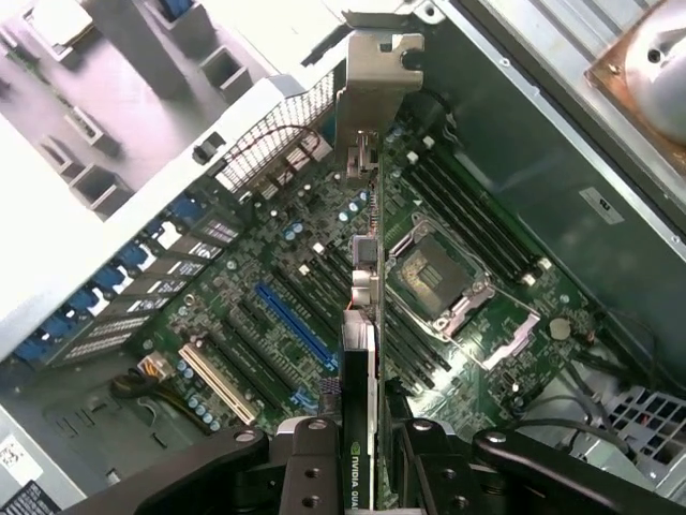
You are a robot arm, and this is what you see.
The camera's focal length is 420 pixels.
I'm wondering how far the gpu at (364, 343) is from the open processor socket at (442, 275). Roughly is fine. Reply in plain English.
The open processor socket at (442, 275) and the gpu at (364, 343) sit about 0.25 m from each other.
I'm trying to tell which is farther from the camera, the gpu at (364, 343) or the open processor socket at (442, 275). Reply in plain English.
Ranking the gpu at (364, 343) and the open processor socket at (442, 275) by depth, the farther comes out as the open processor socket.
For the log: distance between the surface at (235, 215) and the surface at (662, 402)? Roughly is fine. Reply in plain English.
The 3D distance between the surface at (235, 215) and the surface at (662, 402) comes to 0.39 m.
I need the actual distance from the surface at (200, 55) to the surface at (167, 498), not the on-screen one. Roughly is fine. Reply in plain English.
Between the surface at (200, 55) and the surface at (167, 498), the distance is 0.41 m.
